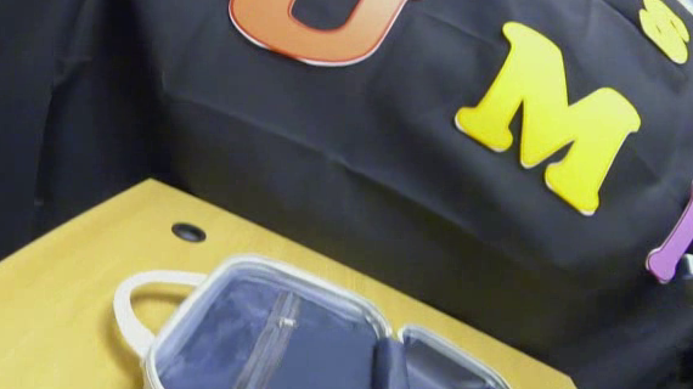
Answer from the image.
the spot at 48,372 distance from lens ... 18.8 centimeters
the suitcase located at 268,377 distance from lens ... 27.1 centimeters
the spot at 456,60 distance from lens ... 61.2 centimeters
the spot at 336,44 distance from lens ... 59.2 centimeters
